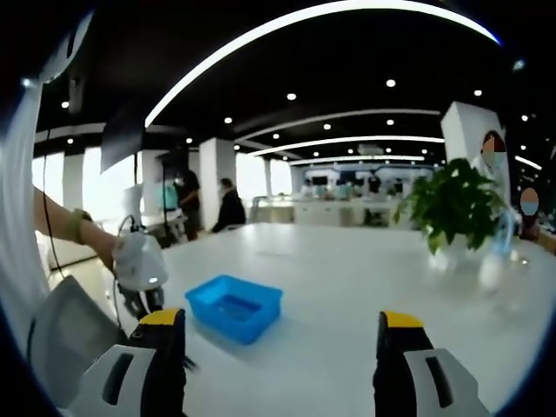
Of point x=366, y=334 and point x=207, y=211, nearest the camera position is point x=366, y=334.
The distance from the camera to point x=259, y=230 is 1175 millimeters.
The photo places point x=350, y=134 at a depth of 4111 millimeters.
